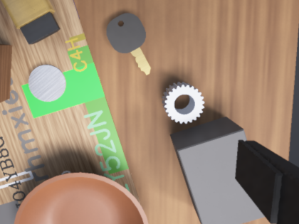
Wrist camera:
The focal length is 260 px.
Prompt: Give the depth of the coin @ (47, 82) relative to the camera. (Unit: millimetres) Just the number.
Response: 171

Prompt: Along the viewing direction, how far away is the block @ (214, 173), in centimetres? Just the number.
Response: 17.0

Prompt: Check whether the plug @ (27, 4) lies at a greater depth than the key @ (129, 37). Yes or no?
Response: No.

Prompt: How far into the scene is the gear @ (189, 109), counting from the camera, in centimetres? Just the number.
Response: 18.1

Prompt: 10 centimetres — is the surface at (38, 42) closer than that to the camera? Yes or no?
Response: No.

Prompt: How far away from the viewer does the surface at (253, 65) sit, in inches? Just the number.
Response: 7.3

